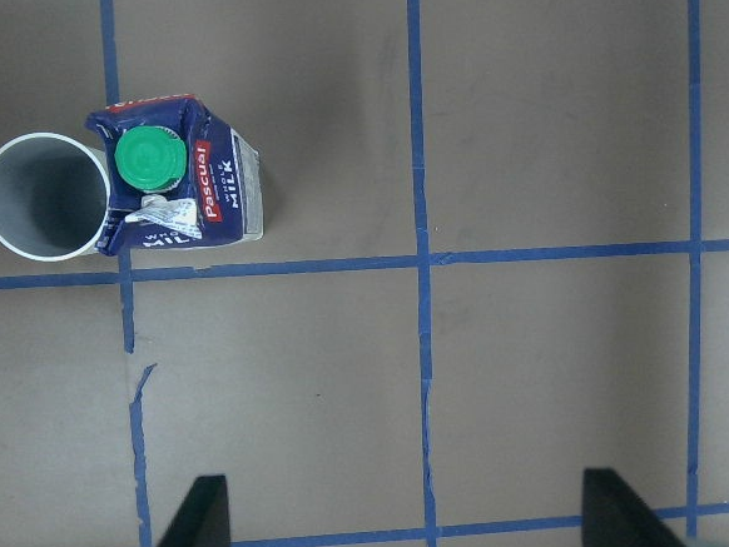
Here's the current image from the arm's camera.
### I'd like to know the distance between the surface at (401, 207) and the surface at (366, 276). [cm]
6.4 centimetres

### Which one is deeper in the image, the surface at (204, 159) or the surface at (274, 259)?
The surface at (274, 259)

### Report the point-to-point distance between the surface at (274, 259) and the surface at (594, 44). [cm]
31.6 centimetres

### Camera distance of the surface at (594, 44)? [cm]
48.0 centimetres

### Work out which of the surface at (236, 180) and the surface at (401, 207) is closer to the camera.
The surface at (236, 180)

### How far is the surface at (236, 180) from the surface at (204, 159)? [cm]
2.3 centimetres

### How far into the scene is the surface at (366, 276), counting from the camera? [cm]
48.4 centimetres

